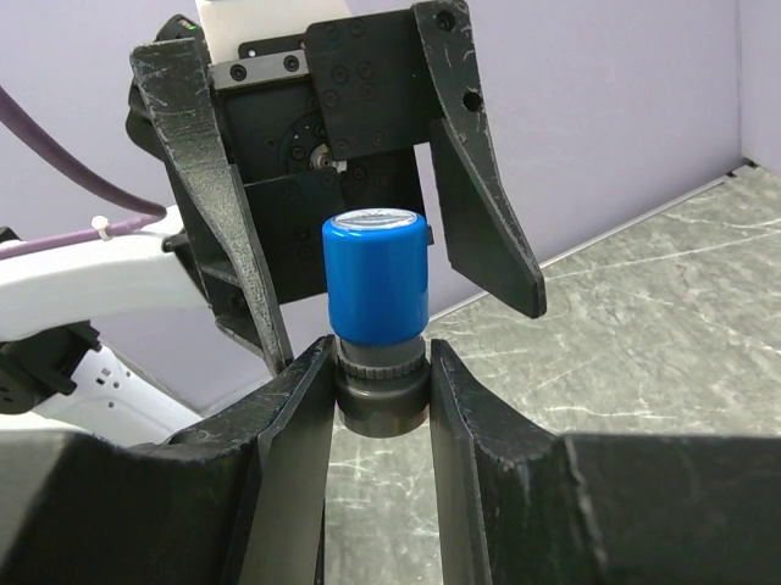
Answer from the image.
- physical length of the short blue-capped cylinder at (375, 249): 1.5 inches.
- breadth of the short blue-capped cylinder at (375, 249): 1.0 inches.
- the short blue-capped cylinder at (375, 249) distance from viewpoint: 4.6 inches.
